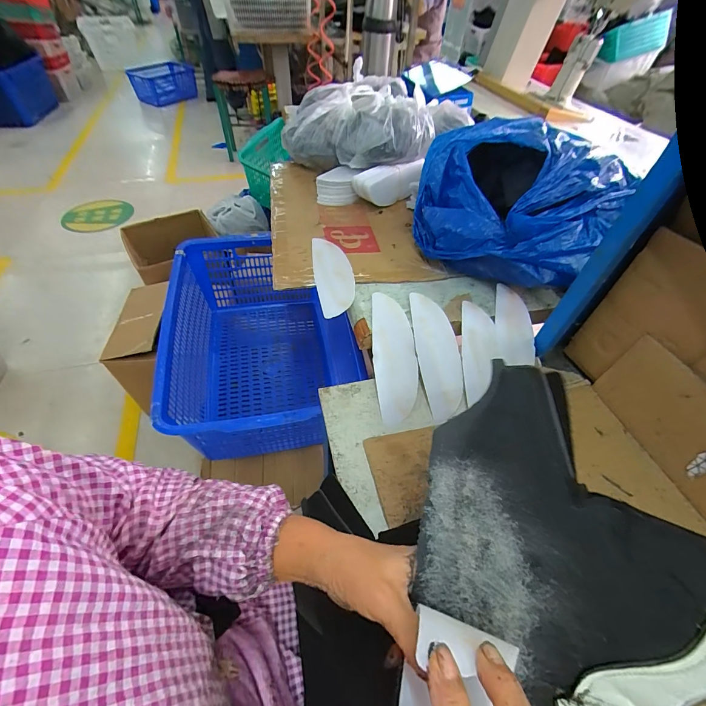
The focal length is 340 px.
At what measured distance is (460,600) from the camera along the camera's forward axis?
249 mm

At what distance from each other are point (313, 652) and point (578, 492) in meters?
0.32

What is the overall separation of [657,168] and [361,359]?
73.5 cm

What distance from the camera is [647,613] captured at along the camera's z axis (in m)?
0.22

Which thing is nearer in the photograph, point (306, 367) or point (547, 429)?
point (547, 429)

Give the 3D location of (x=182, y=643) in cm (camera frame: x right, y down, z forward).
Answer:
(-11.2, 19.1, 22.3)

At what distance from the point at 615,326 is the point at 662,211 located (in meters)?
0.17

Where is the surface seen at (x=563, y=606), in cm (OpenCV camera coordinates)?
(14.6, 17.6, 23.5)

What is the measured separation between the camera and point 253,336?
1051 mm

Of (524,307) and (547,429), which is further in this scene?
(524,307)

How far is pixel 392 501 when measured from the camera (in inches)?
16.67

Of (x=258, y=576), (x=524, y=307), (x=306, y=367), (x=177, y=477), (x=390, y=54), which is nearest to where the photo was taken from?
(x=258, y=576)

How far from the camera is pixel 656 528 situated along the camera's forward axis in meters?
0.22

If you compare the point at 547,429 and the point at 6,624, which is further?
the point at 547,429

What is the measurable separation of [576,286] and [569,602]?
1.310 feet

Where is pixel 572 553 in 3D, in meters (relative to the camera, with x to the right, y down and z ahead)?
(0.153, 0.140, 0.236)

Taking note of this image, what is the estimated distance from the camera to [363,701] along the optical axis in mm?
316

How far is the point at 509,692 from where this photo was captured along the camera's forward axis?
16.2 cm

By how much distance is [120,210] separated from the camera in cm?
213.7

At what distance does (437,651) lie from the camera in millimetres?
178

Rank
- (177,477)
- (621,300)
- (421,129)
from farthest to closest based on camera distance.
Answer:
(421,129) > (621,300) > (177,477)

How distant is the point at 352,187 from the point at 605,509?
2.461ft
